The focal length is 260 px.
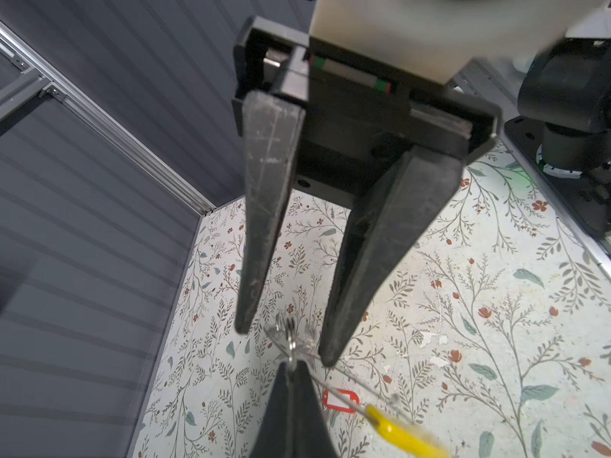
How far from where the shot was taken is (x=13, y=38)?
47.5 cm

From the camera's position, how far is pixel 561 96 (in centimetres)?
25.4

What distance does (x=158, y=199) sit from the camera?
2.305 feet

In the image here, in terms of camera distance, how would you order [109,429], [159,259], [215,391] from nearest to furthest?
1. [215,391]
2. [109,429]
3. [159,259]

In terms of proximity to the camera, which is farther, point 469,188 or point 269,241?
point 469,188

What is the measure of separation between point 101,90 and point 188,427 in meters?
0.680

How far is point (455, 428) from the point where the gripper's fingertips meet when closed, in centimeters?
26.7

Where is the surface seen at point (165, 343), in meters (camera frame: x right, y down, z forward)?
(-0.318, 0.241, 0.562)

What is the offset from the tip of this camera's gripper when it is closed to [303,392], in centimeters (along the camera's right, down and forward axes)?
(0.5, -0.6, -1.8)

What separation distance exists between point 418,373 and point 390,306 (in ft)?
0.262

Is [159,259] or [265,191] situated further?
[159,259]

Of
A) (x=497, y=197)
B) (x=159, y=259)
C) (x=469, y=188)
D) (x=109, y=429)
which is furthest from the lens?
(x=159, y=259)

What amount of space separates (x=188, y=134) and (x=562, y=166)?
704 millimetres

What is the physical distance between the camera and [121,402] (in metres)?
0.492

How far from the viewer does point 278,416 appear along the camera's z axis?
0.068 m

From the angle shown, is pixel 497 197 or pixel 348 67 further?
pixel 497 197

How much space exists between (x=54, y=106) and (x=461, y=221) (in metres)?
0.821

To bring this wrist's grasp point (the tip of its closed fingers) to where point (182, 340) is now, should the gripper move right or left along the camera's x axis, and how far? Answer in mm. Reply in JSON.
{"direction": "left", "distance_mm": 257}

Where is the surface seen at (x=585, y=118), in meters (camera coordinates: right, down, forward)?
(0.255, -0.094, 0.250)

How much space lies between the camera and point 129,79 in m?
0.544

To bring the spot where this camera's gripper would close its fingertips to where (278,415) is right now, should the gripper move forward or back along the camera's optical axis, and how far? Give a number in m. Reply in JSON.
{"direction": "back", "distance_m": 0.026}

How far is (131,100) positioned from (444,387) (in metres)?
0.770

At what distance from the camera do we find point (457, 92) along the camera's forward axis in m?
0.096

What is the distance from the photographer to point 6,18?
0.459 m

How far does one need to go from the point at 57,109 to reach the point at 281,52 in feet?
2.360

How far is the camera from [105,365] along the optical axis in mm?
485

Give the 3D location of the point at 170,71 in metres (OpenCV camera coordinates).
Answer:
(-0.291, -0.315, 0.533)
